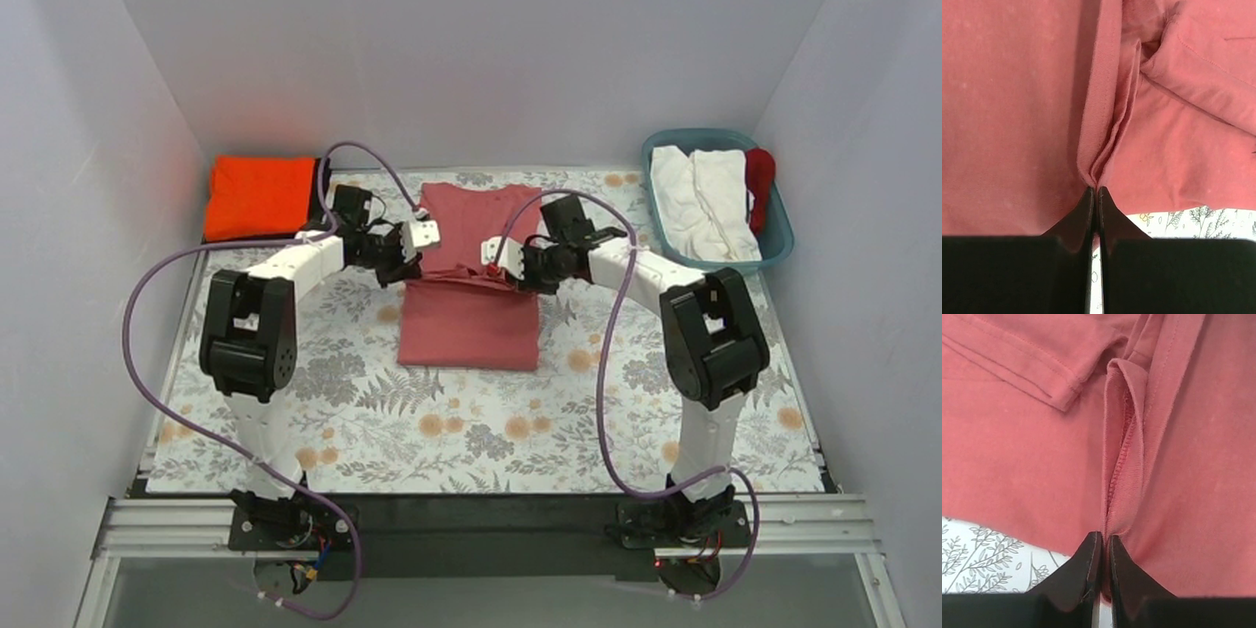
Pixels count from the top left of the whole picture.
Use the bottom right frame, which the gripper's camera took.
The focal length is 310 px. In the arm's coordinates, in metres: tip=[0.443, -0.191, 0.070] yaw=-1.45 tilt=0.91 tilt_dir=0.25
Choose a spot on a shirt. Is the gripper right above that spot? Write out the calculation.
Shirt: at (1240, 469)
Where the gripper would land: (1117, 533)
Gap right in the image ≈ 0.072 m
Gap up in the image ≈ 0.039 m
Image right, in the arm's axes = (cos(yaw), sin(yaw)) = (cos(-1.45), sin(-1.45)) = (0.121, -0.993)
Image up, in the arm's axes = (-sin(yaw), cos(yaw)) = (0.993, 0.121)
Move = gap right · image right + gap up · image up = 0.072 · (0.121, -0.993) + 0.039 · (0.993, 0.121) = (0.047, -0.067) m
New position = tip + move = (0.443, -0.191) + (0.047, -0.067) = (0.490, -0.258) m
Length of the move = √(0.047² + (-0.067)²) = 0.082 m
Lined up (within 0.02 m)? 0.082 ≥ 0.02, so no
